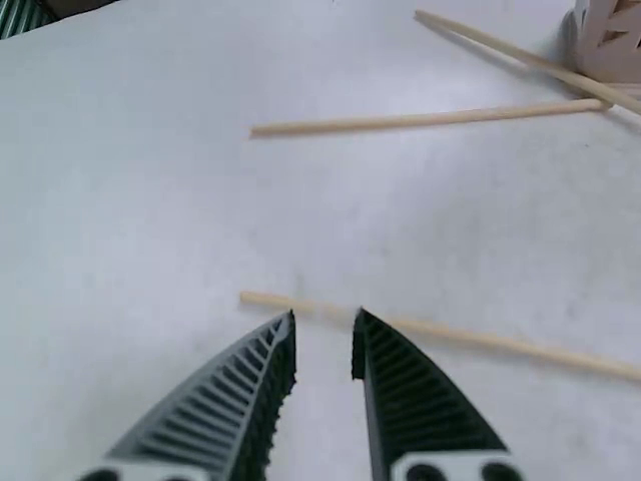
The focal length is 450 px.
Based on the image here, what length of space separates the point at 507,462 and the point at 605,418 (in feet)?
0.405

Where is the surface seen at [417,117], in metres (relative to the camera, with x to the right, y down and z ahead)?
(0.054, -0.069, 0.254)

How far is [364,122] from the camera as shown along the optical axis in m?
0.261

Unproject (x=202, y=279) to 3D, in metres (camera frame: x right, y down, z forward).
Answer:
(-0.061, 0.019, 0.235)

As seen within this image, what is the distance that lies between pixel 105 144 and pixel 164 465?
0.271 meters

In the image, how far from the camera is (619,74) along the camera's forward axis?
0.735 feet

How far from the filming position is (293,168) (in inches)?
10.08

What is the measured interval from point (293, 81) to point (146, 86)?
0.358ft

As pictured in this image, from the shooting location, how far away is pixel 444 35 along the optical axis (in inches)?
11.00

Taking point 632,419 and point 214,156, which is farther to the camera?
point 214,156

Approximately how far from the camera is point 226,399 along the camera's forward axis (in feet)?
0.310

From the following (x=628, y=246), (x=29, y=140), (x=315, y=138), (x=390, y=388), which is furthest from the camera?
(x=29, y=140)

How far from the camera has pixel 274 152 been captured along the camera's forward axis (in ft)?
0.868

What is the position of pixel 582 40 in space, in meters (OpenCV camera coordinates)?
(0.128, -0.098, 0.221)

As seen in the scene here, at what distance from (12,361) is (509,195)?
0.874 feet

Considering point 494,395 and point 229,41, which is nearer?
point 494,395

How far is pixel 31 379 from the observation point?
0.229 meters

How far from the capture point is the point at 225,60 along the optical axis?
31.3cm

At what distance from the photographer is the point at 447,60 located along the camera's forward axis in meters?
0.269

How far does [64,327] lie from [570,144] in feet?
0.904

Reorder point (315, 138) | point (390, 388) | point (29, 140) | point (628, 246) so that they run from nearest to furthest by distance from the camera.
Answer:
point (390, 388), point (628, 246), point (315, 138), point (29, 140)

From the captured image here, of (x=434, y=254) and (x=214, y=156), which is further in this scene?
(x=214, y=156)

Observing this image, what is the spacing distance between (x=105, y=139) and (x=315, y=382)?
0.712 ft
